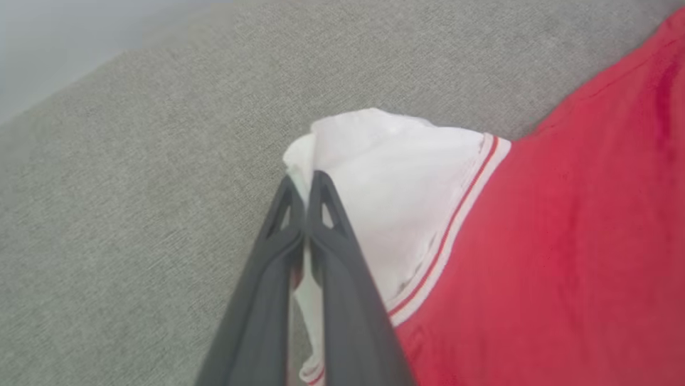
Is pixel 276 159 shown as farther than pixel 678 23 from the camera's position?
No

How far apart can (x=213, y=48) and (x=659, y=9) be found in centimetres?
38.0

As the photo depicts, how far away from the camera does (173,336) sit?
7.38 inches

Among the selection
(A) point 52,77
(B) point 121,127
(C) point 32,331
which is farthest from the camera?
(A) point 52,77

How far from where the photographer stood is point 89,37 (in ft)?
1.20

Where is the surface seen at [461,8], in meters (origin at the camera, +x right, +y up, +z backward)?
(0.096, 0.148, -0.272)

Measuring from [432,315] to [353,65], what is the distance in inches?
6.77

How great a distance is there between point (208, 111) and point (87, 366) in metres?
0.16

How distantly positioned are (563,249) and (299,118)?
178mm

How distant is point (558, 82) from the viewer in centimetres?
25.4

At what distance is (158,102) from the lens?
235mm

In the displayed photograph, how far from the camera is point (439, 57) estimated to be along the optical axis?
25.5 cm

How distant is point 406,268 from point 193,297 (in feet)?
0.39

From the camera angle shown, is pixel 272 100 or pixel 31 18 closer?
pixel 272 100

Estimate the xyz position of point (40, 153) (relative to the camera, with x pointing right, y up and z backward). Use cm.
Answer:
(-20.6, 2.6, -22.1)

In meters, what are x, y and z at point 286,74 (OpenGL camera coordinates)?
(-0.041, 0.086, -0.245)

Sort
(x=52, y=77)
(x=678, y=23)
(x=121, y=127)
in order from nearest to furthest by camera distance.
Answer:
(x=121, y=127), (x=678, y=23), (x=52, y=77)

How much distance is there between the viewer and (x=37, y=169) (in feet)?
0.71

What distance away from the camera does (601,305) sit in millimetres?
198

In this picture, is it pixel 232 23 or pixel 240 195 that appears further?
pixel 232 23

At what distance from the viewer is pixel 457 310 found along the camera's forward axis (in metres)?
0.20

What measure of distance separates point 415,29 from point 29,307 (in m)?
0.31

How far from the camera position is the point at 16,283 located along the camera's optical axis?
0.627 ft
